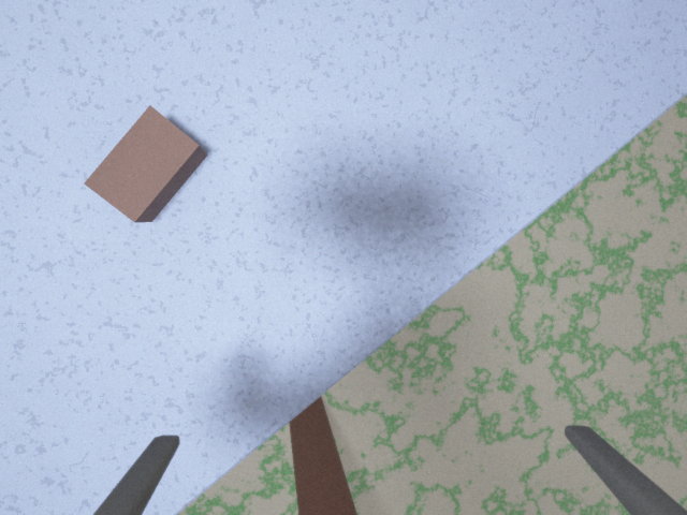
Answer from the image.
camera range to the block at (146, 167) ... 228 mm
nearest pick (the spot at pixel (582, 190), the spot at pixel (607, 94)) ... the spot at pixel (607, 94)
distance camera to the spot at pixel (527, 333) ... 1325 mm
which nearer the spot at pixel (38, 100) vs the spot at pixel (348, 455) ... the spot at pixel (38, 100)
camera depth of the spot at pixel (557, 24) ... 292 mm
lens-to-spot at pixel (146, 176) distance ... 228 mm
